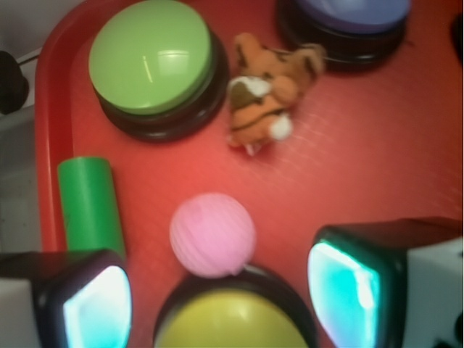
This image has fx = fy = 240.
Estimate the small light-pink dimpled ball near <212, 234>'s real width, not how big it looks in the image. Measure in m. 0.041 m.
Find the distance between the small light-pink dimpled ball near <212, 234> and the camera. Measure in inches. 4.2 in.
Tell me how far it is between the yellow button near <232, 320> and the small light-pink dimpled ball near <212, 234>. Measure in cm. 3.7 cm.
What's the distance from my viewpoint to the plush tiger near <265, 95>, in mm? 119 mm.
